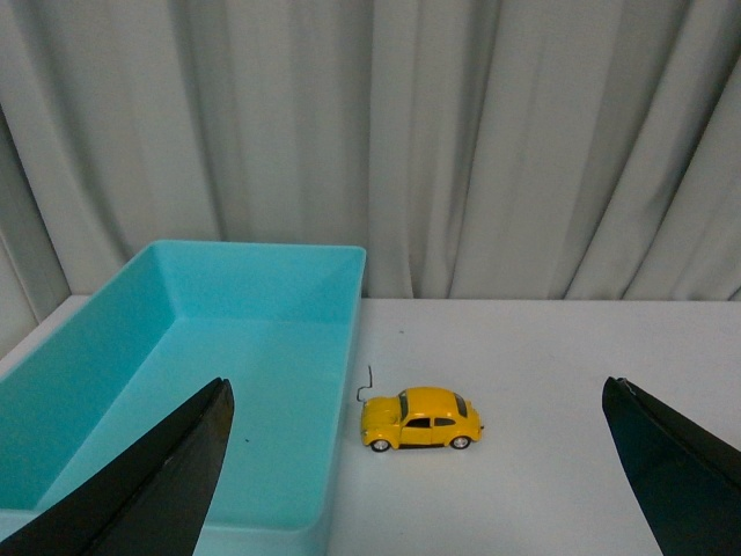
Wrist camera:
How far is the yellow beetle toy at (418, 418) displaced sideways from the gripper fingers? Roughly is fine. Say it as you would aloud.
Answer:
three centimetres right
Forward distance along the tool axis, fingertips to the yellow beetle toy at (418, 418)? Roughly is fine. Say it as you would aloud.
Answer:
twenty centimetres
What vertical offset, in the gripper frame, lies between the yellow beetle toy at (418, 418) and the gripper's approach axis? Roughly is fine. Say it as you would aloud.
Answer:
twenty-two centimetres down
